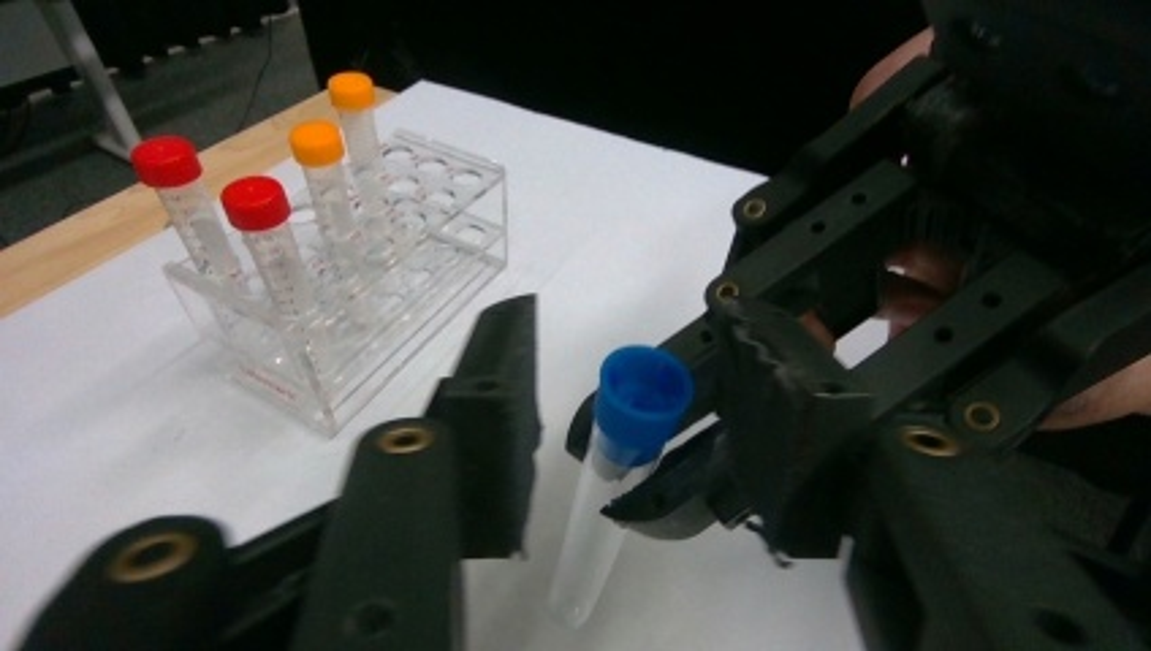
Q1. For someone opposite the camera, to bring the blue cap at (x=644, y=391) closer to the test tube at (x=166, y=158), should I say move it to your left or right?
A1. right

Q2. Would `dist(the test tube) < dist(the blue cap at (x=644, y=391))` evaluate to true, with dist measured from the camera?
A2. no

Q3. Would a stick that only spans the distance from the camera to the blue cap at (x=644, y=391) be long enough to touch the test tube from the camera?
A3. no

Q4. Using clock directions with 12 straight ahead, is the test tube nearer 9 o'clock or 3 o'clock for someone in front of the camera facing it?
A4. 3 o'clock

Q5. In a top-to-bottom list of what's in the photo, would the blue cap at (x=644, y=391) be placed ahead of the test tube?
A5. no

